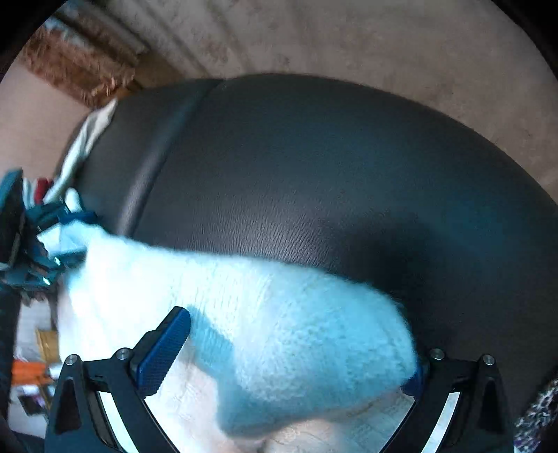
[request] The spot at (393,195) — depth?
[reply] 0.102m.
[request] Estimate the distance that separates the spot at (277,113) and the spot at (393,195).
[reply] 0.094m.
[request] In this picture, how far from the camera is the spot at (277,113)?
[reply] 0.130m.
[request] the depth at the spot at (415,179)?
[reply] 0.099m.
[request] Please report the distance between the lens and the spot at (439,310).
[reply] 0.083m.
